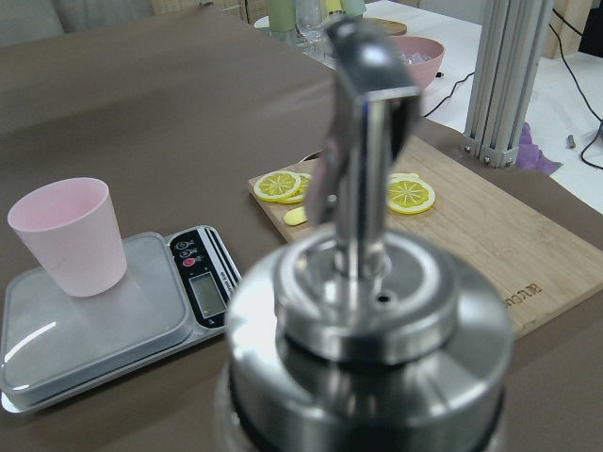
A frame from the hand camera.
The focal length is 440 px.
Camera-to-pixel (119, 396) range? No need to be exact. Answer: 35 centimetres.
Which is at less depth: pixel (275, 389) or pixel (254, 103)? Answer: Pixel (275, 389).
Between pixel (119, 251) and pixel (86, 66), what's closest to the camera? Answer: Pixel (119, 251).
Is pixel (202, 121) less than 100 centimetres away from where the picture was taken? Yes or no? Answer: Yes.
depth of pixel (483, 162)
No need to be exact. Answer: 55 centimetres.
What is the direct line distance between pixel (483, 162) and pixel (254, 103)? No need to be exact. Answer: 41 centimetres.
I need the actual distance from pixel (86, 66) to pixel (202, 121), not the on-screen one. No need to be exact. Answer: 48 centimetres.
